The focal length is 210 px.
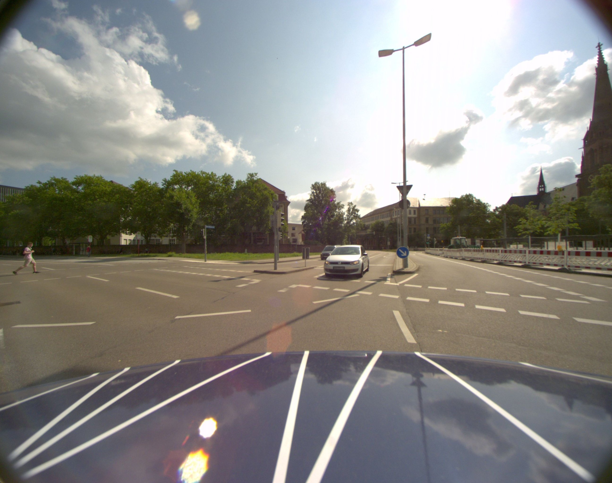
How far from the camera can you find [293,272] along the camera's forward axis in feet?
37.4

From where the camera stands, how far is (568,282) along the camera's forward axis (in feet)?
28.1

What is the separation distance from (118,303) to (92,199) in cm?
6426

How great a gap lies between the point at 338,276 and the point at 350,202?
59.1 m

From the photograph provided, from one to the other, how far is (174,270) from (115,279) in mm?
3527

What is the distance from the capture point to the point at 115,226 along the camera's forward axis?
167 ft

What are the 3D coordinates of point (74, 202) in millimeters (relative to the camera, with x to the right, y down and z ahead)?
(-47746, -8436, 44168)

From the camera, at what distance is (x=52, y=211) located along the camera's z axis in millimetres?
44559

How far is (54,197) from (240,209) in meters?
39.4

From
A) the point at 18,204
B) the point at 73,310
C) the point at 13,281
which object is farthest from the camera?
the point at 18,204

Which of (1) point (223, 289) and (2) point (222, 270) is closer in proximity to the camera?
(1) point (223, 289)

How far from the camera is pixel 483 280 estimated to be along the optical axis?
29.8 ft

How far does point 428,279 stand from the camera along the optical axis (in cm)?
914

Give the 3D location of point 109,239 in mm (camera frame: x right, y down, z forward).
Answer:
(-57756, -1320, 62742)

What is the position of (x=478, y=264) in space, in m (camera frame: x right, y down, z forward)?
(13.26, 1.62, 16.63)

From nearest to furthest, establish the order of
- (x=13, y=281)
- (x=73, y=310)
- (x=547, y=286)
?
1. (x=73, y=310)
2. (x=547, y=286)
3. (x=13, y=281)

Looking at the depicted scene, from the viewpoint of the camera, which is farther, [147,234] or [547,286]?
[147,234]

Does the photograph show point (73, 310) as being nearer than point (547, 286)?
Yes

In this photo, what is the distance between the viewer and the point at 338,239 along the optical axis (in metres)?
61.1

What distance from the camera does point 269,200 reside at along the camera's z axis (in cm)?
5463

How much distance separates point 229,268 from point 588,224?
116082mm

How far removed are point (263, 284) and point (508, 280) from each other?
1025 centimetres

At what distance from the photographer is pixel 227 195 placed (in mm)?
48106
